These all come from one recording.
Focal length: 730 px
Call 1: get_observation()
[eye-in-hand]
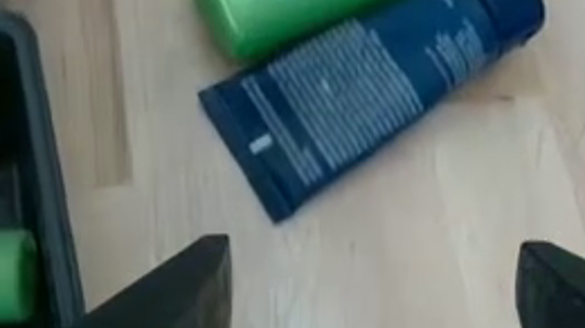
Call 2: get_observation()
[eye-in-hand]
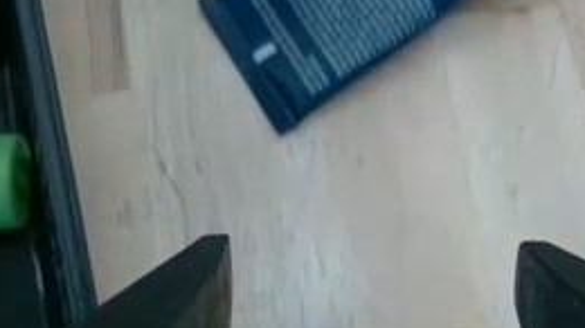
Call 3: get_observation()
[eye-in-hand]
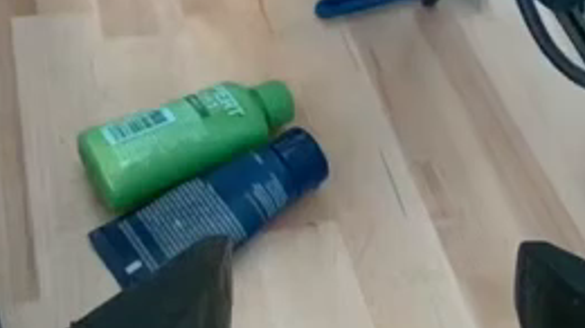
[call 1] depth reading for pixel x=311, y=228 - 21.3 cm
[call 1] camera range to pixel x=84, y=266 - 20.1 cm
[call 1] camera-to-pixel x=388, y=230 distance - 21.5 cm
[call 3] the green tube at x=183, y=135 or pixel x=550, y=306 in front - pixel x=550, y=306
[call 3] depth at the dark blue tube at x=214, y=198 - 31.8 cm
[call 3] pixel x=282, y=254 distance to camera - 32.8 cm
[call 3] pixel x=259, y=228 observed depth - 32.0 cm
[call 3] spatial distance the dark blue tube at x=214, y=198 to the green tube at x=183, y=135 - 3.1 cm
